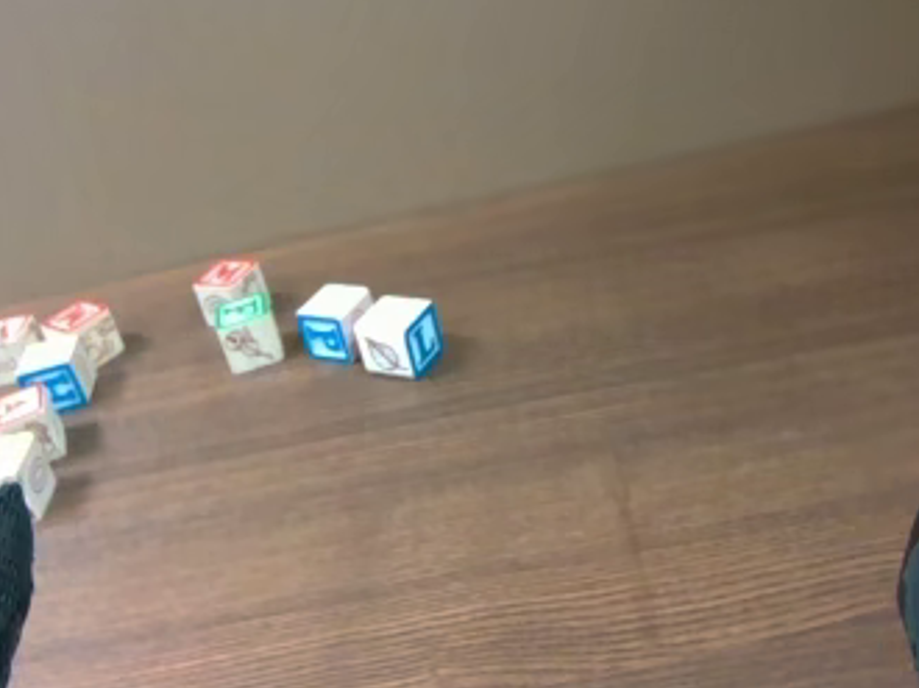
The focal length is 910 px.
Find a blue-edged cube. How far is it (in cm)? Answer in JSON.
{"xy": [338, 307], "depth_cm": 48.2}
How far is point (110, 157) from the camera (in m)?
0.608
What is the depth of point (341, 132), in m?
0.613
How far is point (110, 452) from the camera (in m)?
0.454
